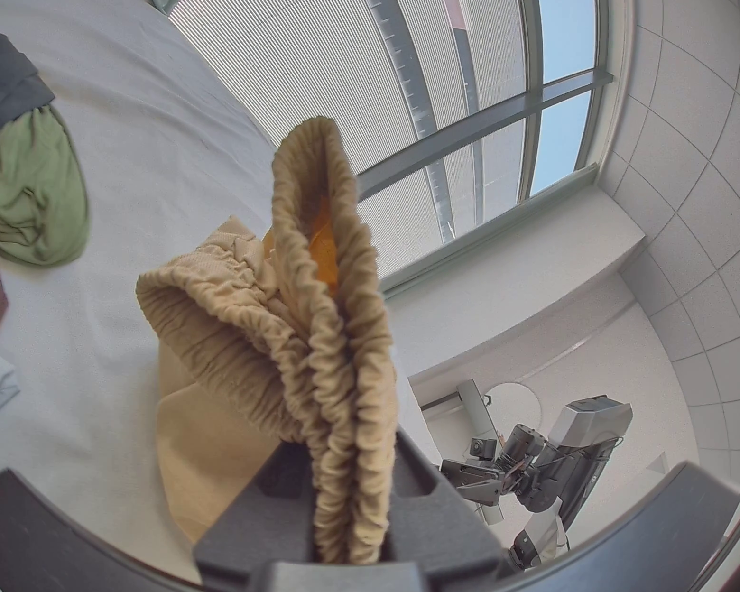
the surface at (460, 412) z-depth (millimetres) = 2392
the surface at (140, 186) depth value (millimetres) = 200
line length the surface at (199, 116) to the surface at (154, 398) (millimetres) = 567
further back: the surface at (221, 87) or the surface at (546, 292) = surface at (546, 292)
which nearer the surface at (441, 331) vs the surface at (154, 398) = surface at (154, 398)
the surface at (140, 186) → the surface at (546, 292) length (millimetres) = 2491
